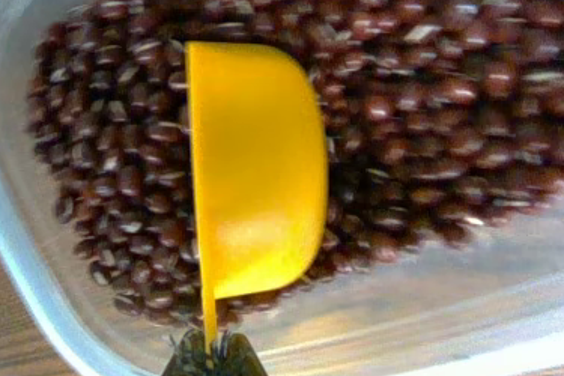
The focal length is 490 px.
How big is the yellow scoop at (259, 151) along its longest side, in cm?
Around 5.5 centimetres long.
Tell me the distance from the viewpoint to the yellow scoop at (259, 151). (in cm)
The yellow scoop at (259, 151) sits about 10.2 centimetres away.
